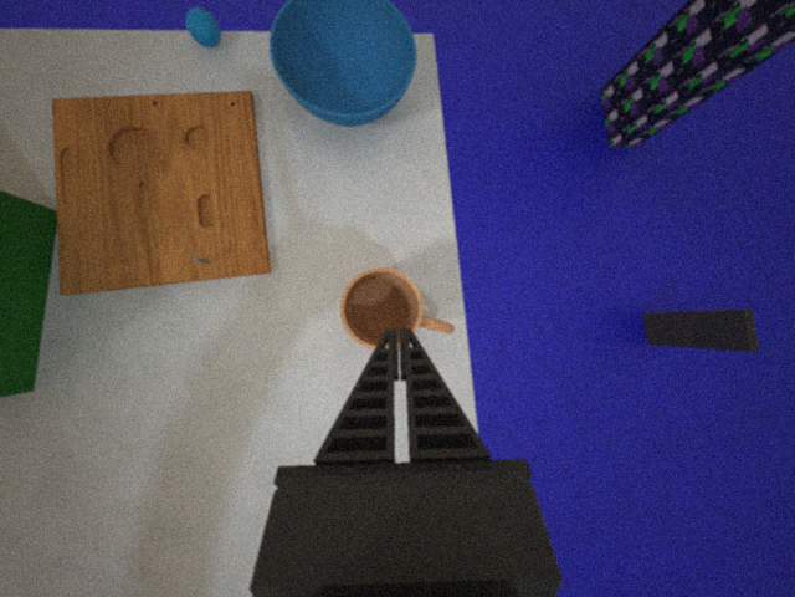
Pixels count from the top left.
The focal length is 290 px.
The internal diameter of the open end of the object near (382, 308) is 0.066 m.
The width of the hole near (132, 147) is 0.045 m.
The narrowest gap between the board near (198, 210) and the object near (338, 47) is 0.050 m.
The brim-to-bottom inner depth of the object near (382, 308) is 0.064 m.
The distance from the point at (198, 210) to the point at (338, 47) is 0.244 m.
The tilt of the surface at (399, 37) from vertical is 20 deg.
